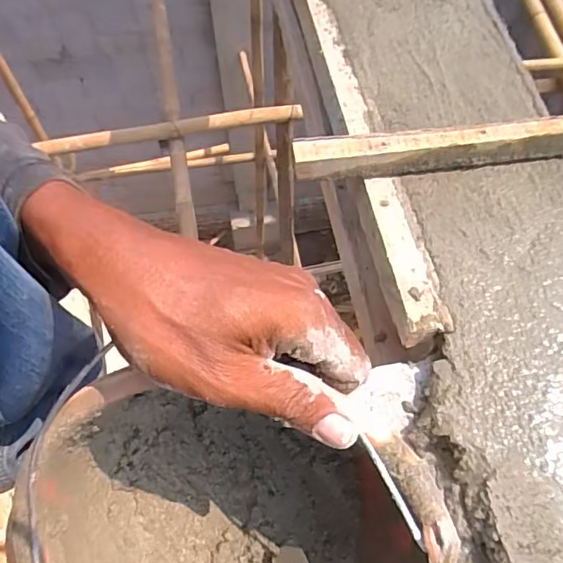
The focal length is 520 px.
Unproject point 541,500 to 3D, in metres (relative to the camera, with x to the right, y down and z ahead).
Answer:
(0.214, 0.180, 0.416)

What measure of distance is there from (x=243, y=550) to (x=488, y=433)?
8.96 inches

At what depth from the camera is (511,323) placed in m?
0.488

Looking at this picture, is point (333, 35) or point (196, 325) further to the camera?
point (333, 35)

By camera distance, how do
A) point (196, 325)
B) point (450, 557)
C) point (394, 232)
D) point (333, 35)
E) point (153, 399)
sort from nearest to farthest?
point (196, 325)
point (450, 557)
point (153, 399)
point (394, 232)
point (333, 35)

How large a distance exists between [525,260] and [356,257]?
0.204 meters

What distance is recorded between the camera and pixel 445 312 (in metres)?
0.497

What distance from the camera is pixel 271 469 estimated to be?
1.392 ft

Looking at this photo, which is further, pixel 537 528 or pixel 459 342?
pixel 459 342

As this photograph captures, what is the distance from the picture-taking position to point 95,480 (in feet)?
1.131

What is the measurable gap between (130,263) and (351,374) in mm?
112

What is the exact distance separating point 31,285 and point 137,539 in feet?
0.731

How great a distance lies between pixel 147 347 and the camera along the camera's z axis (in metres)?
0.217

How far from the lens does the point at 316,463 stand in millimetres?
401

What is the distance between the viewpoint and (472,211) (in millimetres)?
549

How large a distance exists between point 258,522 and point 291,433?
0.073 metres

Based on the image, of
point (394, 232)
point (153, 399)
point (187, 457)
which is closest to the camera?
point (153, 399)

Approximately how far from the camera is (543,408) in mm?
450

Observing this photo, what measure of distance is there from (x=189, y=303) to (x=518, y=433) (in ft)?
1.157

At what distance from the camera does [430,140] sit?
54.3 cm

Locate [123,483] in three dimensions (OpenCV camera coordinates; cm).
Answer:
(-10.9, 14.0, 36.1)

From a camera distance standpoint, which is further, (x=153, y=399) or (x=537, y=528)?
(x=537, y=528)

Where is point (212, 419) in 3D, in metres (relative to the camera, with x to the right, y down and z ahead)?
(-0.052, 0.105, 0.396)
